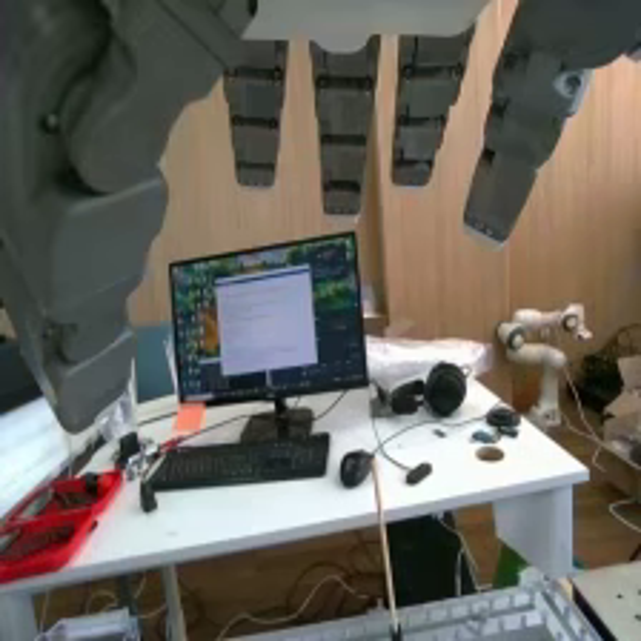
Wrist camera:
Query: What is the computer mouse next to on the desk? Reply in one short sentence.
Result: The computer mouse is next to the keyboard, to its right.
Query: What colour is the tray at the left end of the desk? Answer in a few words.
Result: Bright red.
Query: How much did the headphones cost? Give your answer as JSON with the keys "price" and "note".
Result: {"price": null, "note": "I can't tell the price of the headphones from a photo."}
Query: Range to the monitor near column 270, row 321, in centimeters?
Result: About 108 centimetres.
